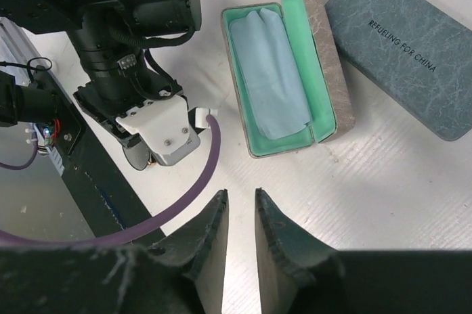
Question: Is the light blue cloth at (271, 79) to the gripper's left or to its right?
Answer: With the gripper as reference, the light blue cloth at (271, 79) sits to the right.

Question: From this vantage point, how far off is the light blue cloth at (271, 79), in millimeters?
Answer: Looking through the camera, the light blue cloth at (271, 79) is about 309mm away.

